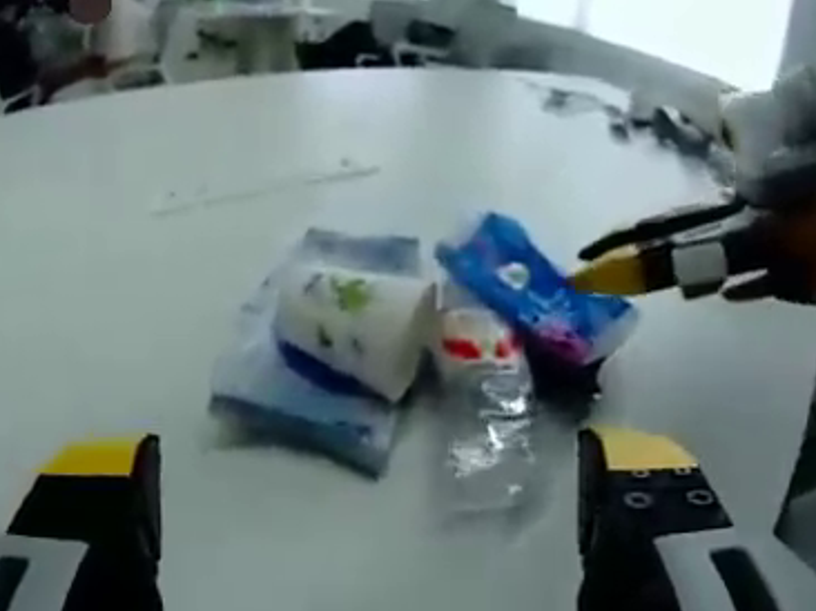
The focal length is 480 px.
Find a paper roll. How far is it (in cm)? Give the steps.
Pixel: (360, 322)
Endpoints: (347, 374), (361, 272)
Size in pixels = sqrt((361 - 347)^2 + (374 - 272)^2) = 103 px
True size: about 5.9 cm
Depth = focal length * true size / size in pixels = 480 * 5.9 / 103 = 27.5 cm
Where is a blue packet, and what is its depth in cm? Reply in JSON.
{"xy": [493, 262], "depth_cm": 31.4}
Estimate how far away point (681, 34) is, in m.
1.803
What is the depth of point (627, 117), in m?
1.129
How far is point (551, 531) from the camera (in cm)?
20.4
